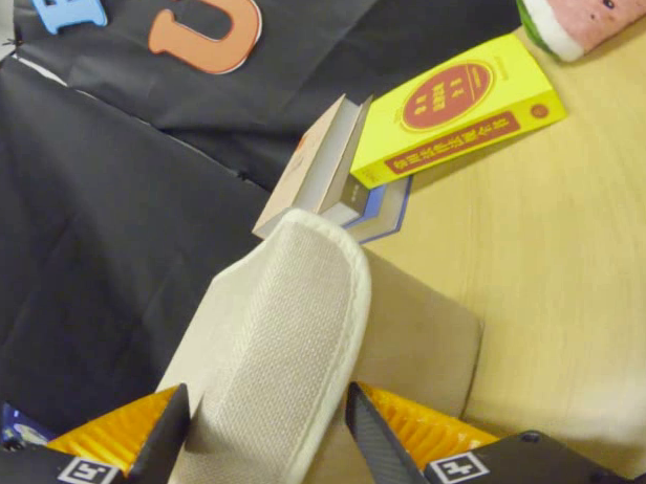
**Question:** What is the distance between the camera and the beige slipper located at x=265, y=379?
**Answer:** roughly 4.5 inches

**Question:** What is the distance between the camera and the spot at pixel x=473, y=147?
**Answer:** roughly 12.7 inches

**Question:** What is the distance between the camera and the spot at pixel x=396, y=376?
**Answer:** roughly 6.1 inches

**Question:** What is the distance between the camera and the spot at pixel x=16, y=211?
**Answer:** roughly 28.5 inches

